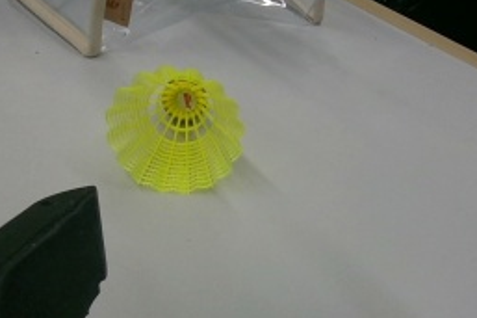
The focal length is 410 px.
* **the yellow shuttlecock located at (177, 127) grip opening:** 6.4 cm
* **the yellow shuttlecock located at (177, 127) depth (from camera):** 23.0 cm
